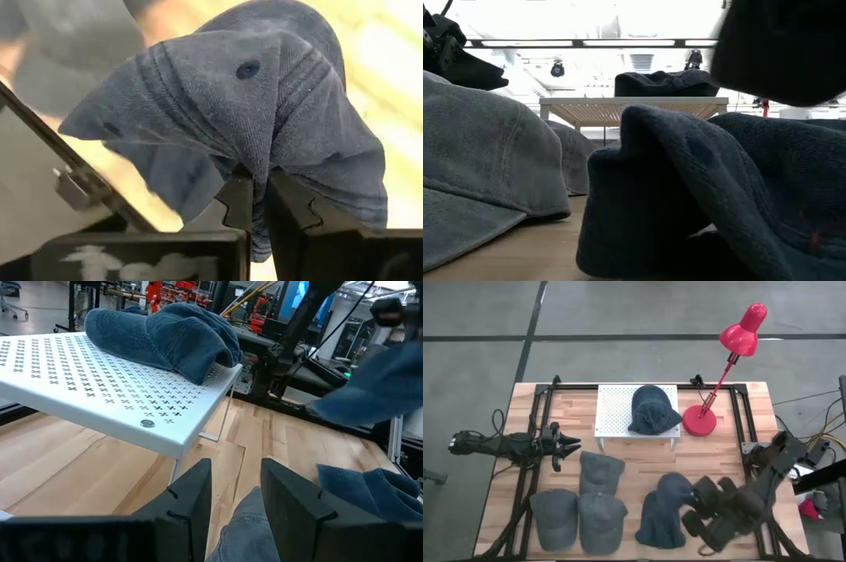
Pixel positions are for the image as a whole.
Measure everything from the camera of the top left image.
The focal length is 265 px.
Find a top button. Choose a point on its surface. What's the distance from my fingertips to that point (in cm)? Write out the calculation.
Where the fingertips would meet: at (261, 178), depth ≈ 10.9 cm
Top button: at (248, 70), depth ≈ 11.4 cm
Forward = object depth - fingertip depth = 11.4 - 10.9 = 0.5 cm
Right of the fingertips ≈ -0.5 cm
Down from the fingertips ≈ -4.5 cm
Distance = sqrt(forward^2 + right^2 + down^2) = sqrt(0.5^2 + (-0.5)^2 + (-4.5)^2) = 4.6 cm
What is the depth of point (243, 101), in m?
0.107
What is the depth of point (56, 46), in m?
0.326
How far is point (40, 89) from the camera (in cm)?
36.0
